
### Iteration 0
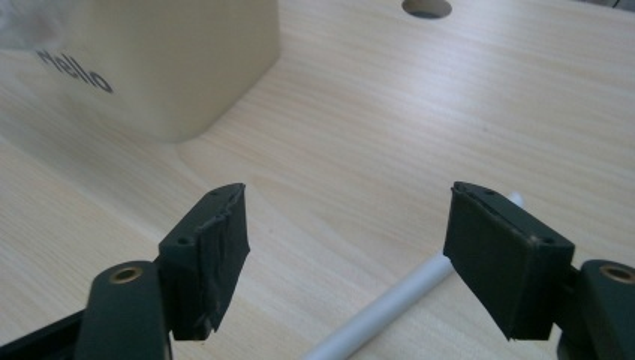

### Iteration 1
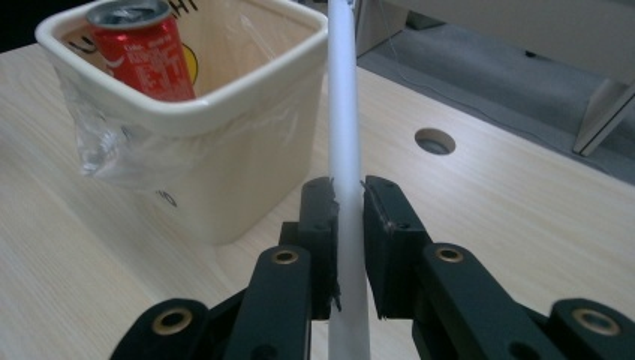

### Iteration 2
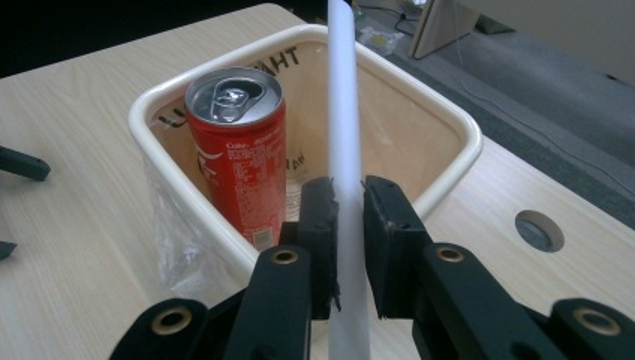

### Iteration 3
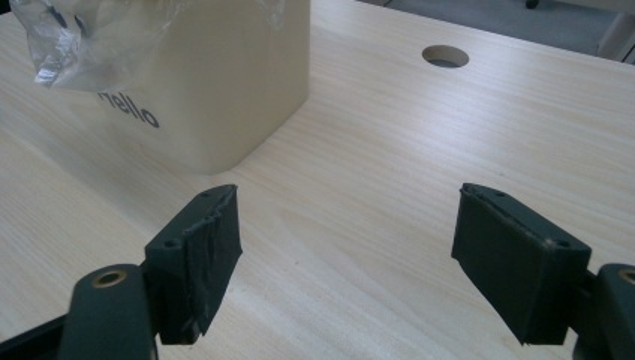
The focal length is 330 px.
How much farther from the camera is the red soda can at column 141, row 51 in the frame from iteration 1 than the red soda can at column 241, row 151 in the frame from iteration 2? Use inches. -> 1.6in
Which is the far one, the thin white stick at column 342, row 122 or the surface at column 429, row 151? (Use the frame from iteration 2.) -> the surface at column 429, row 151
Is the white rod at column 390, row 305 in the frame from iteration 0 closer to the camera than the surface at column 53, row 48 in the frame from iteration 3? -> yes
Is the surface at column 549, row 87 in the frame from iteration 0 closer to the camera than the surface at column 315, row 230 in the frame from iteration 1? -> no
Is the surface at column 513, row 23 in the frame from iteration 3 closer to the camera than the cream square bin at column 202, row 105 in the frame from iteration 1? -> no
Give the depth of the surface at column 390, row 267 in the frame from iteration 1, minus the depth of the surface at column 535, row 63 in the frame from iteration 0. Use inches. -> -7.8in
